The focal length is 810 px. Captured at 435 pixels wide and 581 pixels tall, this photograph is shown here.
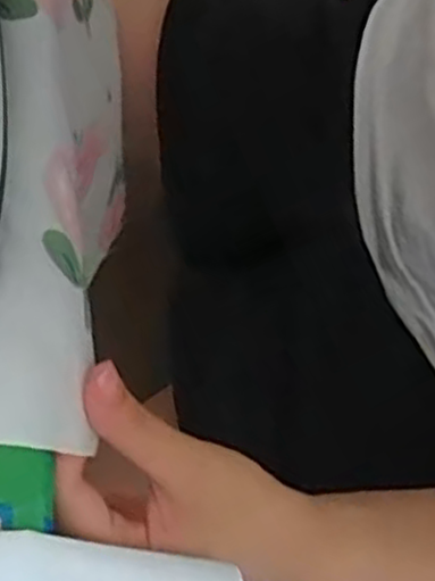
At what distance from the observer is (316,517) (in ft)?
1.086

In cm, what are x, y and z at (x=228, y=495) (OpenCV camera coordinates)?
(0.3, 7.5, 31.0)

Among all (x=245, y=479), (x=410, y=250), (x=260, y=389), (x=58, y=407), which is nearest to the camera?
(x=58, y=407)

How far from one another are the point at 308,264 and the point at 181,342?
9.1 cm

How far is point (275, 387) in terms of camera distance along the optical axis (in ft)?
1.610

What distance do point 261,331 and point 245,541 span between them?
0.662 feet

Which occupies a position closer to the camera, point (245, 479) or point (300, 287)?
point (245, 479)

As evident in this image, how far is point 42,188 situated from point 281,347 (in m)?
0.247

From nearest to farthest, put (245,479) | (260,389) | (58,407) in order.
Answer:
(58,407) → (245,479) → (260,389)

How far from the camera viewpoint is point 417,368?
48.1 centimetres

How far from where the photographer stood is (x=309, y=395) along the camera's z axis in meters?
0.488

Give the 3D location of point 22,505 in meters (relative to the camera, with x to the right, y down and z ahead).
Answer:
(-0.063, 0.068, 0.260)

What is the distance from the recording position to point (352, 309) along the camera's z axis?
19.50 inches

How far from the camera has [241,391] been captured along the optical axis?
49.2 centimetres

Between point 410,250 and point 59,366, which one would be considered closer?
point 59,366

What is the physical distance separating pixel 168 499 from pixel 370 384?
219 mm

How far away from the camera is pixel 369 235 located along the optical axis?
0.473m

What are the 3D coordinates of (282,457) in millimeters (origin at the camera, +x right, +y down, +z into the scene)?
(35, 94, 477)

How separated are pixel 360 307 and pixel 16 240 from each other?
270 mm

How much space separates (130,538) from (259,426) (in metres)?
0.206

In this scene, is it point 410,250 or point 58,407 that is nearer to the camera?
point 58,407

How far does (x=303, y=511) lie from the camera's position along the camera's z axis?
12.89 inches

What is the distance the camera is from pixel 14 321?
0.270m
